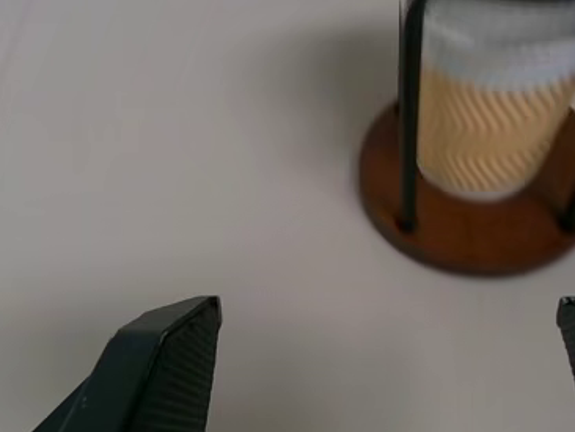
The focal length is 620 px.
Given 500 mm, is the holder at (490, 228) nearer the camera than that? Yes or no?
yes
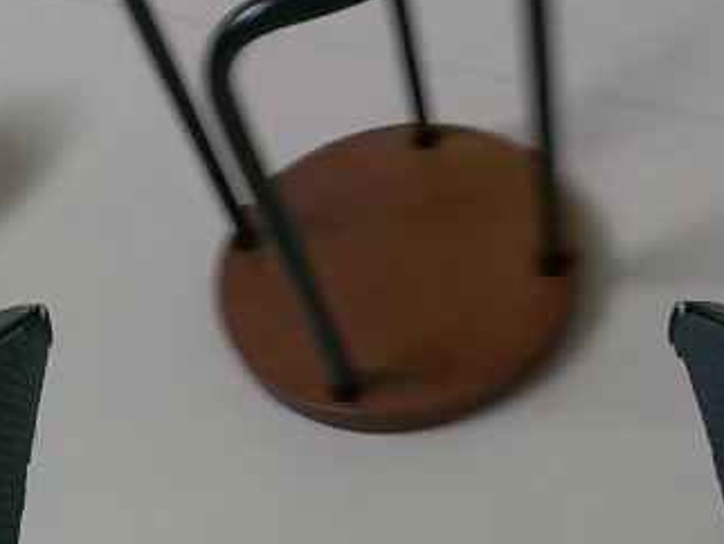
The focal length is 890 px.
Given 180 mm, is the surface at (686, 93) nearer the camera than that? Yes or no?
no
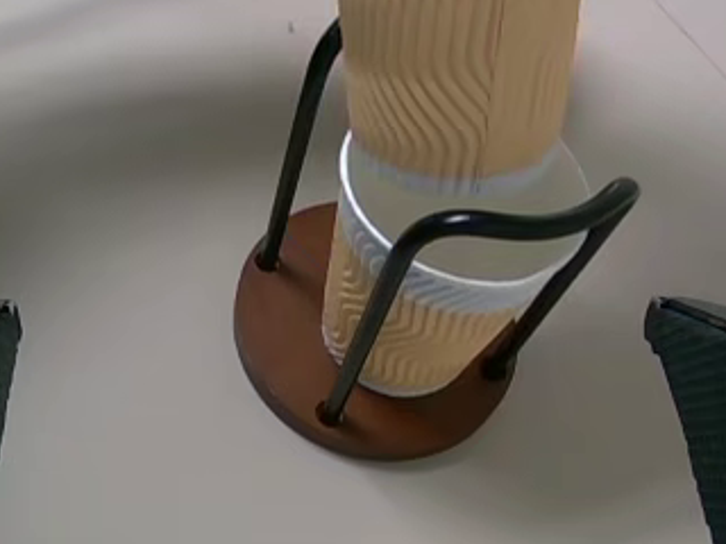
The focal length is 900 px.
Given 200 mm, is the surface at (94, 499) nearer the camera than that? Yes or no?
no
